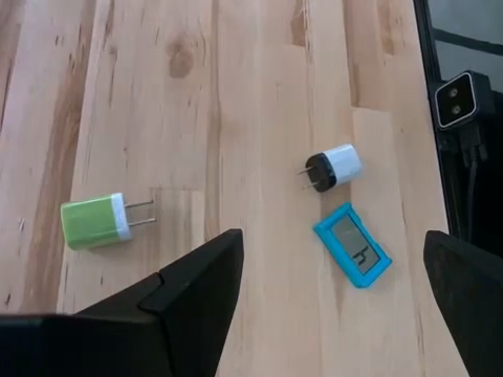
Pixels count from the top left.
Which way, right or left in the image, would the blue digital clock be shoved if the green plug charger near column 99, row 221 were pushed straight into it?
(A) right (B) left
A
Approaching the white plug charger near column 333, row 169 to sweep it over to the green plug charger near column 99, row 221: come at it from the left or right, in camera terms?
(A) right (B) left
A
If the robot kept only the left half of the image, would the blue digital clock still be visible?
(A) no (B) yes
A
